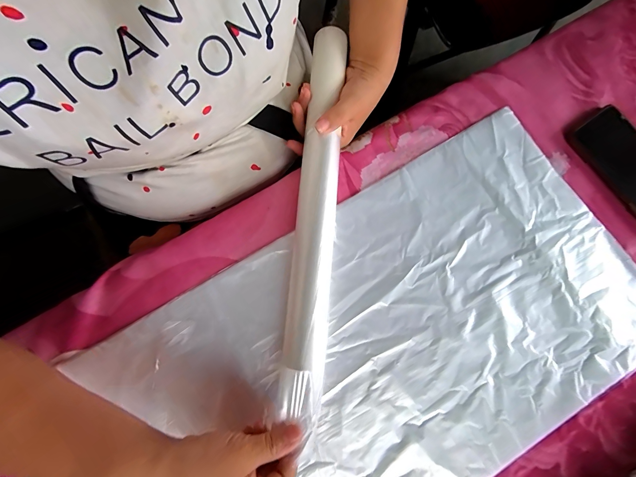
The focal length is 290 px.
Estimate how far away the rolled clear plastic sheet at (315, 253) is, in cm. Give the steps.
Edges: (334, 25), (297, 421)
Actual size ≈ 40.3 cm
Size in the image = √((334 - 297)² + (421 - 25)²) = 398 px
Depth = focal length × actual size / size in the image = 290 × 40.3 / 398 = 29.4 cm
